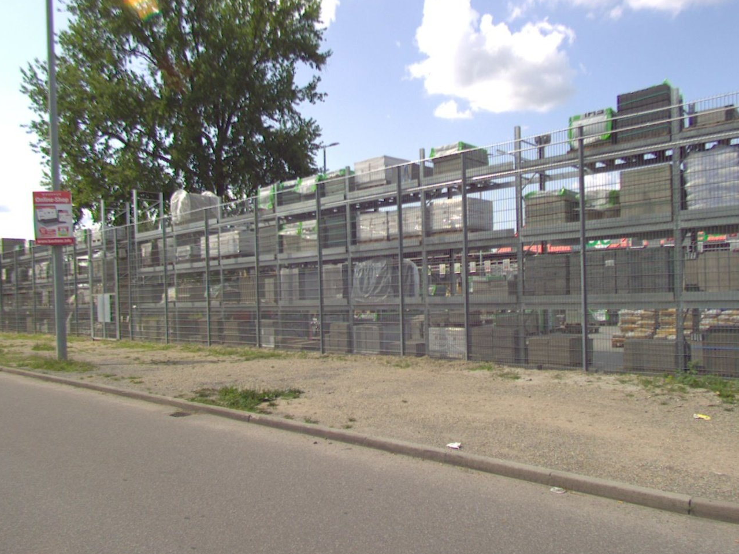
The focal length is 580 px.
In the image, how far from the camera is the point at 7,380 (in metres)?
12.3

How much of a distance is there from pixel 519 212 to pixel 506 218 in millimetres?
277

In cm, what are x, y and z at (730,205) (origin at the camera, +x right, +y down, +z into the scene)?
(541, -104, 861)

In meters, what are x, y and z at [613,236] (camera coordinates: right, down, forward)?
(4.60, -0.74, 10.83)

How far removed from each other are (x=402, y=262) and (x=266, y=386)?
13.7 feet

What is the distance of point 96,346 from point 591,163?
1762cm

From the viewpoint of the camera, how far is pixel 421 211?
1282 centimetres

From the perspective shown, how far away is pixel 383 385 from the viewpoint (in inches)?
353

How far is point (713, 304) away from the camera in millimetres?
8785

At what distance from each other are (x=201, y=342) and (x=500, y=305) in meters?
10.2

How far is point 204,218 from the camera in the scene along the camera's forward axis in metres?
17.3

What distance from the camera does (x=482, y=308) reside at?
11419 millimetres

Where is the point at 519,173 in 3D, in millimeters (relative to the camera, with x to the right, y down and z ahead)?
(2736, -1833, 10514)

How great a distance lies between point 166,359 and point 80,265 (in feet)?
42.9

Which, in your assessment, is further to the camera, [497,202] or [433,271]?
[433,271]

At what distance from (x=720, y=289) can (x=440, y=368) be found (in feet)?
15.2

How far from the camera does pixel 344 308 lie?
1354 centimetres

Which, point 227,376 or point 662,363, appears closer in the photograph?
point 662,363

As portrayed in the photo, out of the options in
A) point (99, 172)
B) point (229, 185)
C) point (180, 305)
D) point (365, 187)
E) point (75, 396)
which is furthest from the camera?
point (229, 185)

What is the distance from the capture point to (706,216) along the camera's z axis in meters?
8.86

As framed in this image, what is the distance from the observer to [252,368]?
11.6 meters

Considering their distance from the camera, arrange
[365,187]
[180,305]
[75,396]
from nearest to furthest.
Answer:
[75,396], [365,187], [180,305]

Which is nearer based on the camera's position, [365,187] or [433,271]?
[433,271]
